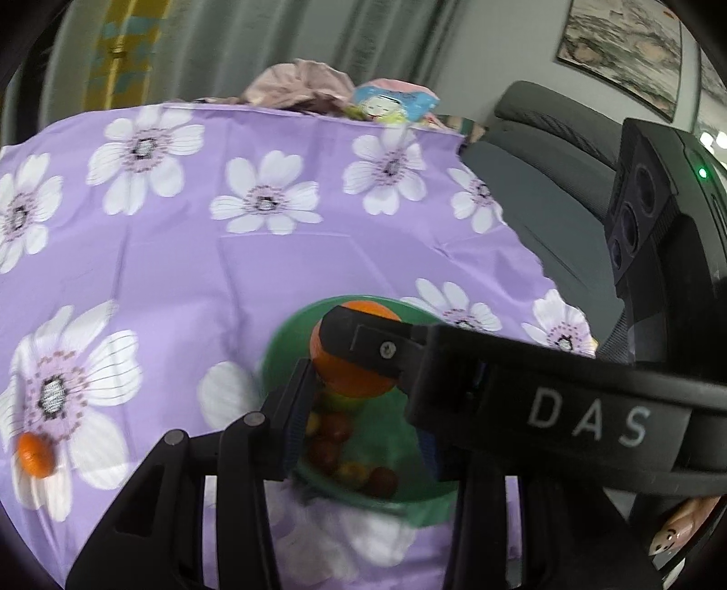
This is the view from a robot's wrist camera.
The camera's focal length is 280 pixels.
> Locate a cartoon pouch and estimate the distance from the camera (meters).
column 391, row 102, 0.583 m
> Point to a bowl, then give the depth in meters.
column 282, row 336, 0.220 m
> From this vantage point, how far off is the grey sofa @ column 545, row 191 (meters)?
Looking through the camera, the grey sofa @ column 545, row 191 is about 0.654 m away.
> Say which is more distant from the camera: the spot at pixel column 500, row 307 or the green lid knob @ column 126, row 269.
I can't spot any green lid knob.
> So how far away from us is the purple flowered tablecloth @ column 282, row 263 in this picture (meters)?
The distance from the camera to the purple flowered tablecloth @ column 282, row 263 comes out to 0.409 m.
